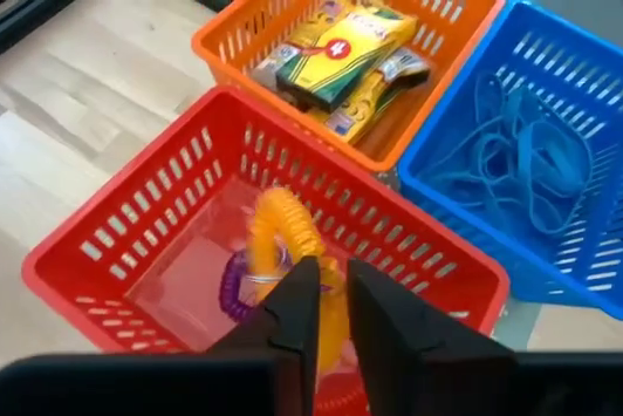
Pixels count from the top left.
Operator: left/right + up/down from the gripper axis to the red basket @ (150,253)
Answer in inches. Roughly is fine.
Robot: 3in left / 1in down
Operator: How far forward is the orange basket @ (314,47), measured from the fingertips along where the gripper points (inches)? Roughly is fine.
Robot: about 5in
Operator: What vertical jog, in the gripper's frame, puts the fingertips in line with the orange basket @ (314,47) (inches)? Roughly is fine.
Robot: 3in up
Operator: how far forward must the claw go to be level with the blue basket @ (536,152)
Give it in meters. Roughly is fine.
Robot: about 0.13m
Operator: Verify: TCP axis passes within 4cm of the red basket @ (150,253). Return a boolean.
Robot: false
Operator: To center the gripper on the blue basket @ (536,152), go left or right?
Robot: right
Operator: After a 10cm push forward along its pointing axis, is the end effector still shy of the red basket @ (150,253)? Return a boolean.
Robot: false
